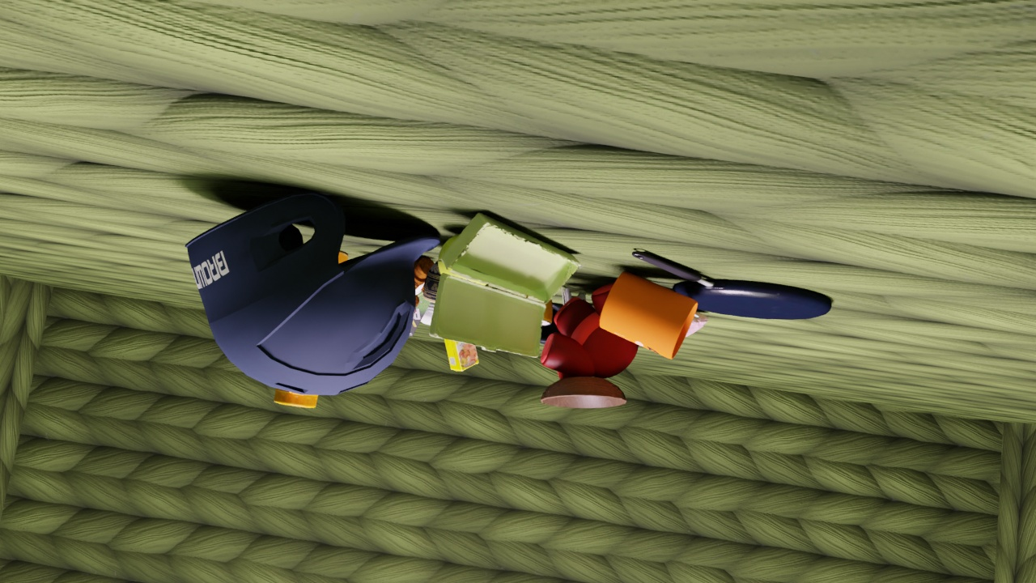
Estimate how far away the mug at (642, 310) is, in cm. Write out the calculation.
Edge pixels: (606, 296), (687, 333)
Real span ~ 11.1 cm
Span in the image = sqrt((687 - 606)**2 + (333 - 296)**2) = 89 px
Focal length ~ 740 px
Depth = focal length * real span / span in the image = 740 * 11.1 / 89 = 92.3 cm
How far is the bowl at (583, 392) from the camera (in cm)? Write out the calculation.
Edge pixels: (541, 397), (625, 397)
Real span ~ 11.6 cm
Span in the image = 625 - 541 = 84 px
Depth = focal length * real span / span in the image = 740 * 11.6 / 84 = 102.2 cm
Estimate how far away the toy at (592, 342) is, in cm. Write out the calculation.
Edge pixels: (543, 346), (638, 346)
Real span ~ 13.8 cm
Span in the image = 638 - 543 = 95 px
Depth = focal length * real span / span in the image = 740 * 13.8 / 95 = 107.5 cm
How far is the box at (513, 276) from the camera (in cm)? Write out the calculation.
Edge pixels: (439, 252), (550, 302)
Real span ~ 13.2 cm
Span in the image = sqrt((550 - 439)**2 + (302 - 252)**2) = 122 px
Depth = focal length * real span / span in the image = 740 * 13.2 / 122 = 80.1 cm
